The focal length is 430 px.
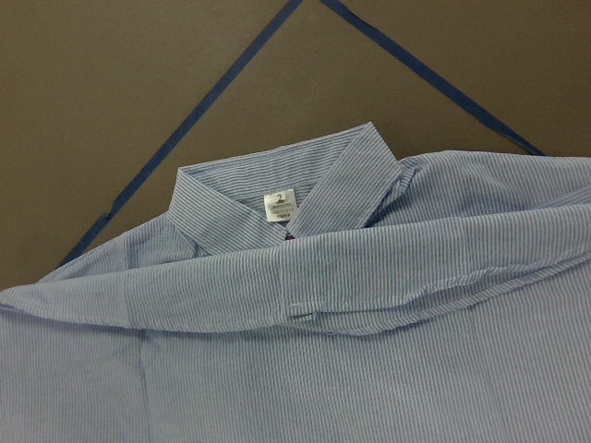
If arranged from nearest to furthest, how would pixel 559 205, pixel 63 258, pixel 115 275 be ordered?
1. pixel 559 205
2. pixel 115 275
3. pixel 63 258

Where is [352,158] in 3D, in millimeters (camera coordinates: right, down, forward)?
(42, -46, 320)

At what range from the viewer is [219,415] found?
322 mm

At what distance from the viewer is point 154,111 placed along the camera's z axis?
1.232 feet

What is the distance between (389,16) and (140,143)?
0.774ft

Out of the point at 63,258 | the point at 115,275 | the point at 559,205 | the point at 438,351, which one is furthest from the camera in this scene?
the point at 63,258

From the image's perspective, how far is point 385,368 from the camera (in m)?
0.313

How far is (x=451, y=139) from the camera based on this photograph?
328 millimetres

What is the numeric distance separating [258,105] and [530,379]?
0.290m

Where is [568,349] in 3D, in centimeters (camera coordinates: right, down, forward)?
(18.4, 8.8, 28.8)

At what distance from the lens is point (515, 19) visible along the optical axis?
0.331 meters

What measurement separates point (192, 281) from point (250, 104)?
0.508 feet

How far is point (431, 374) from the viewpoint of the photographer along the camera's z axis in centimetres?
30.7

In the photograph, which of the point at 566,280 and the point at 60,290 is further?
the point at 60,290

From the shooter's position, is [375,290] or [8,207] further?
[8,207]

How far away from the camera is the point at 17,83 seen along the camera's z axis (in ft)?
1.335

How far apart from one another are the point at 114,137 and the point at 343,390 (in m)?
0.287

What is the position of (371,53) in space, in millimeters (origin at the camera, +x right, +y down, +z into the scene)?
(61, -136, 349)

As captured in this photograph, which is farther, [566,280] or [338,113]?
[338,113]

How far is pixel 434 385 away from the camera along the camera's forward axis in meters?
0.306

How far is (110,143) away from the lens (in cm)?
37.9

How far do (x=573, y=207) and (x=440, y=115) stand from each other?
0.115 metres

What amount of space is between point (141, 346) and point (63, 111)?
0.227m
